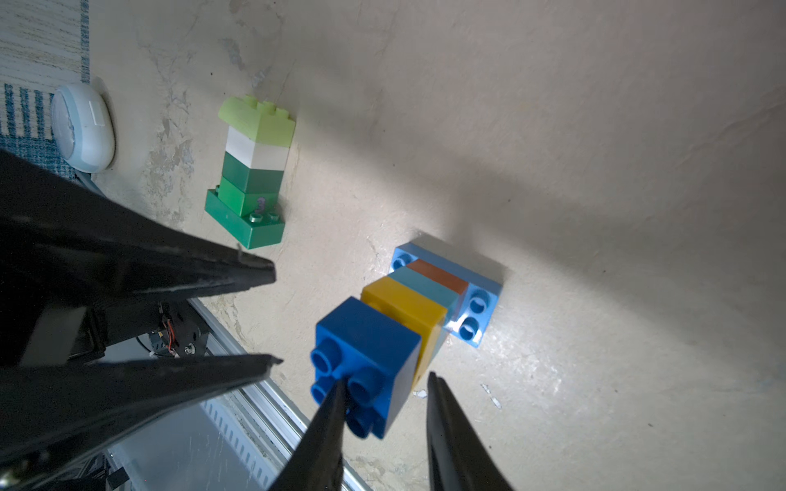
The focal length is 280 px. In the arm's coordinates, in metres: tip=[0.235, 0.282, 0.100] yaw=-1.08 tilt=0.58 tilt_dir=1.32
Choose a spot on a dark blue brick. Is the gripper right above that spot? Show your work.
Dark blue brick: at (365, 339)
Spot straight below the gripper: (390, 400)
Offset right in the picture ≈ -0.005 m
Offset up in the picture ≈ 0.023 m
Picture right, in the arm's axes = (cos(yaw), sin(yaw)) = (cos(-1.08), sin(-1.08)) = (0.471, -0.882)
Picture up, in the arm's axes = (-sin(yaw), cos(yaw)) = (0.882, 0.471)
Move = offset right * picture right + offset up * picture up = -0.005 * (0.471, -0.882) + 0.023 * (0.882, 0.471) = (0.018, 0.015) m
Target = tip + move = (0.235, 0.282) + (0.018, 0.015) = (0.253, 0.297) m
Length of the move = sqrt(0.018^2 + 0.015^2) = 0.023 m
Lined up (within 0.02 m)? 0.023 >= 0.02, so no
